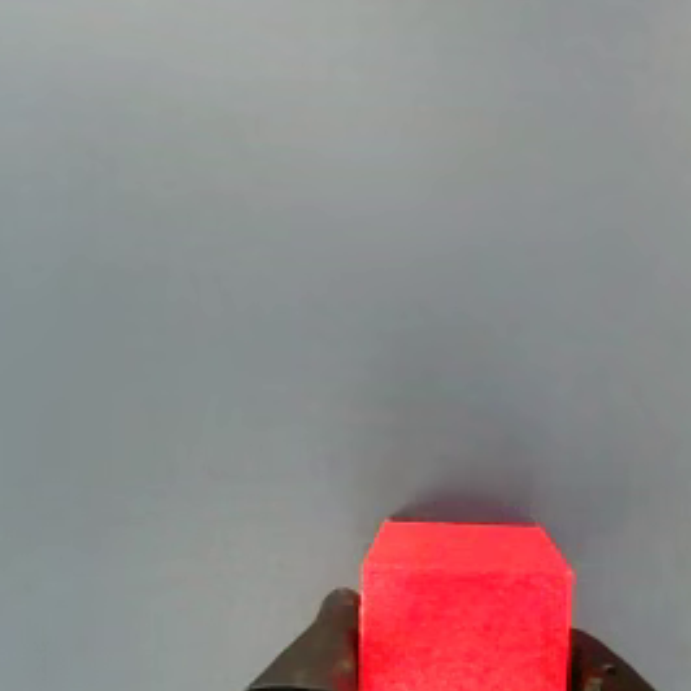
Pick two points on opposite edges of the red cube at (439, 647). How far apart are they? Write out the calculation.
Actual span ≈ 4.0 cm
Edges: (358, 645), (569, 651)
Apparent span = √((569 - 358)² + (651 - 645)²) = 211 px
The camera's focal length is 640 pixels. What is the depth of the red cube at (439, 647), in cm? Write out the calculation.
Distance = focal length · actual span / apparent span = 640 · 4.0 / 211 = 12.1 cm
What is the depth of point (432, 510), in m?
0.16
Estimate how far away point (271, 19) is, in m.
0.16
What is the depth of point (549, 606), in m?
0.12
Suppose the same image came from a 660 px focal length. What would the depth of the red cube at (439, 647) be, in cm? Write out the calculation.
Distance = focal length · actual span / apparent span = 660 · 4.0 / 211 = 12.5 cm
